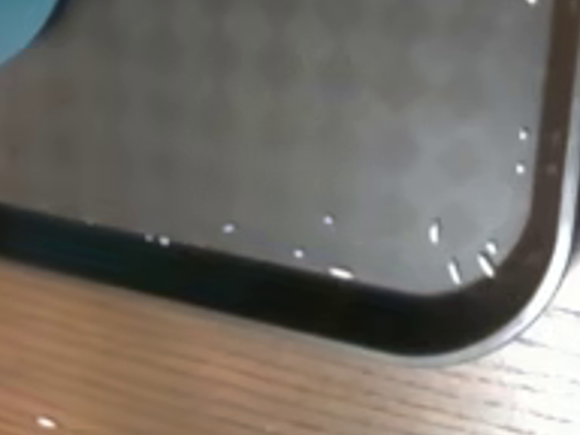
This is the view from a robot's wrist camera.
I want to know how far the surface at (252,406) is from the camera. 0.315 metres.
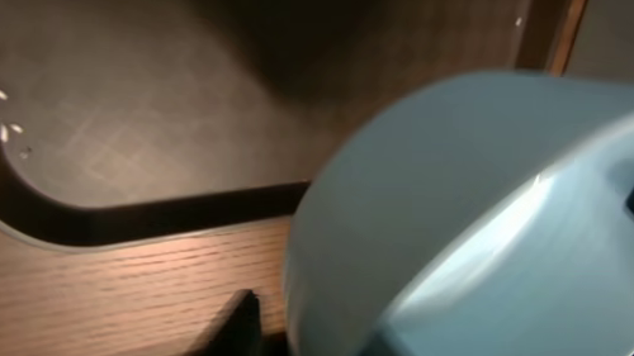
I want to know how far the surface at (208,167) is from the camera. 0.199 metres.
